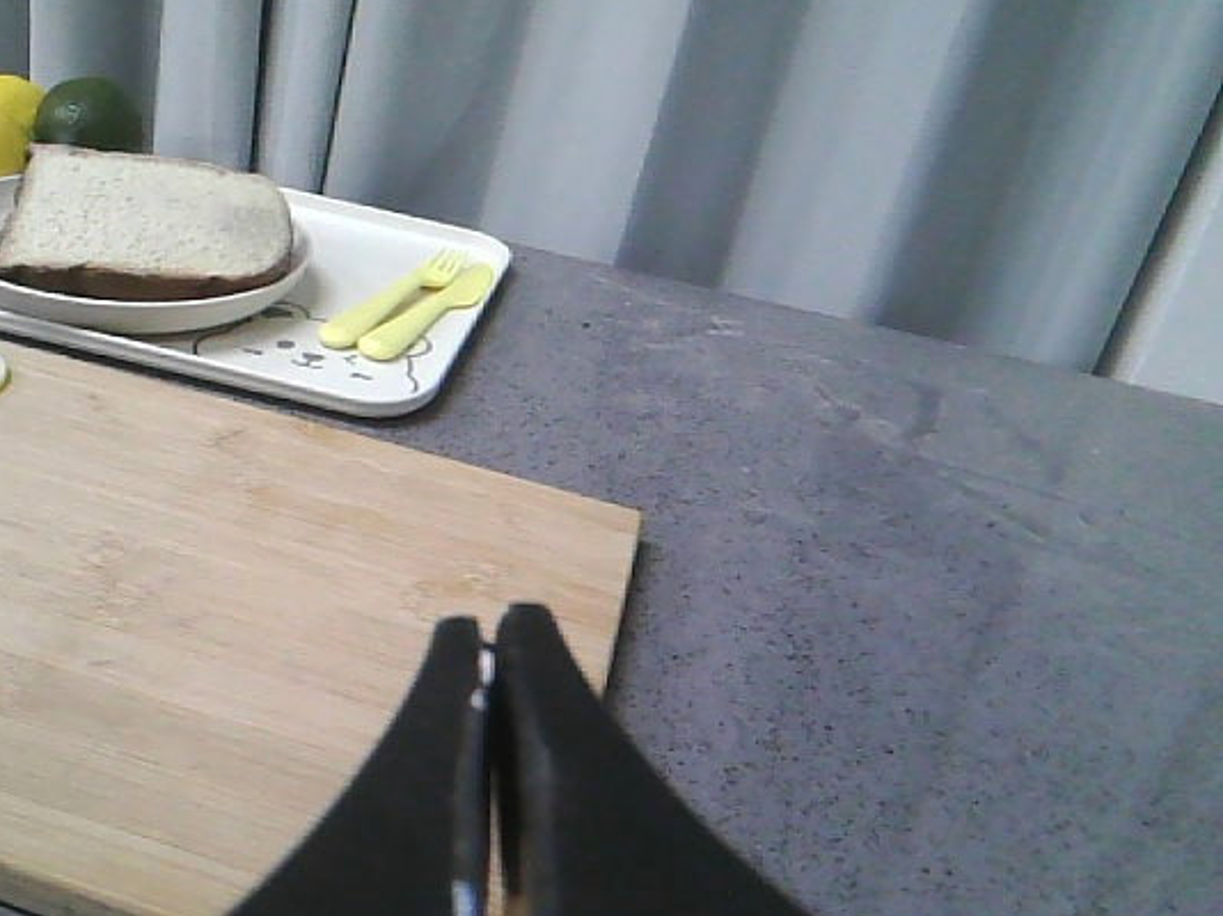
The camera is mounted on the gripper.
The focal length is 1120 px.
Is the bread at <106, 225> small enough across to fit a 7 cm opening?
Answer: no
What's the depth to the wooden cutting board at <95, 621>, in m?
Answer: The camera is 0.359 m from the wooden cutting board at <95, 621>.
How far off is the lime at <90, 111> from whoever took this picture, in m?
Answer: The camera is 0.712 m from the lime at <90, 111>.
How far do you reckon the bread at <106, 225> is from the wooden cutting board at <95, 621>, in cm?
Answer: Close to 26.9 cm.
